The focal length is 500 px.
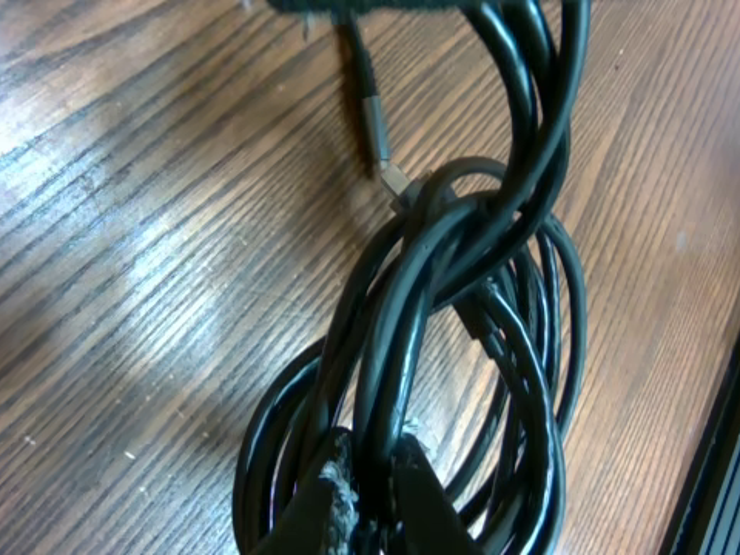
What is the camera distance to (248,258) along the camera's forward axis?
14.9 cm

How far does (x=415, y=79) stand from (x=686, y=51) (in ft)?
0.731

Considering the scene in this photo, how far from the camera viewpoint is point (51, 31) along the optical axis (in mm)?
121

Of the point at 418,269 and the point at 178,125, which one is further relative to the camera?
the point at 178,125

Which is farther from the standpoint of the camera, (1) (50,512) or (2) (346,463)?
(1) (50,512)

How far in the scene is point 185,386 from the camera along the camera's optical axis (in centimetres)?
13.9

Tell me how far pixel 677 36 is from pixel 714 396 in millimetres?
231

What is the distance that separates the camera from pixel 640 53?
0.269m

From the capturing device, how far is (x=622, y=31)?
10.20 inches

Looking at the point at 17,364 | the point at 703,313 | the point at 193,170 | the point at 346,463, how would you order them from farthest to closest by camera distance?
the point at 703,313, the point at 193,170, the point at 17,364, the point at 346,463

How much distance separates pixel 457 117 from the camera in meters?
0.194

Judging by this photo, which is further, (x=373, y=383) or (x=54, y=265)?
(x=54, y=265)

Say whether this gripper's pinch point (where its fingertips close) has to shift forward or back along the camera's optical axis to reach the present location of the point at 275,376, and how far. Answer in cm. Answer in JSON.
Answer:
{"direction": "forward", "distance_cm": 5.9}

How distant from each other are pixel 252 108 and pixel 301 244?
0.043m

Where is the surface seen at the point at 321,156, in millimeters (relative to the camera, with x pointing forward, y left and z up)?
(162, 16, 39)

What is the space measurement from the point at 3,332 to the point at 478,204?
0.112m

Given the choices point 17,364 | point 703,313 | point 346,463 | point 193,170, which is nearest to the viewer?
point 346,463

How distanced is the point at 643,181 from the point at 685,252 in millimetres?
63

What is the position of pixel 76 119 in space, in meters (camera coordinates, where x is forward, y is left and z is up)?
(0.124, 0.072, 0.039)

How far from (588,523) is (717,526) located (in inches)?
4.23

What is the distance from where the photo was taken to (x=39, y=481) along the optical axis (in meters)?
0.121

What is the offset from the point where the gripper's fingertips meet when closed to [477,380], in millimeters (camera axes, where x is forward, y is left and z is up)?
(107, -42, -8)

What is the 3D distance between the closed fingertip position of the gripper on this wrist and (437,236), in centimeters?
4.4

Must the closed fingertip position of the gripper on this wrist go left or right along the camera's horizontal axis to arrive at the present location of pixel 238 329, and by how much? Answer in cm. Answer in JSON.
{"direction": "left", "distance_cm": 4.0}

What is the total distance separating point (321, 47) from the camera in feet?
0.528

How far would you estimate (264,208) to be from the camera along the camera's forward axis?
151mm

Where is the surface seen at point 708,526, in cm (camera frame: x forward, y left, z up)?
(28.3, -19.7, -14.5)
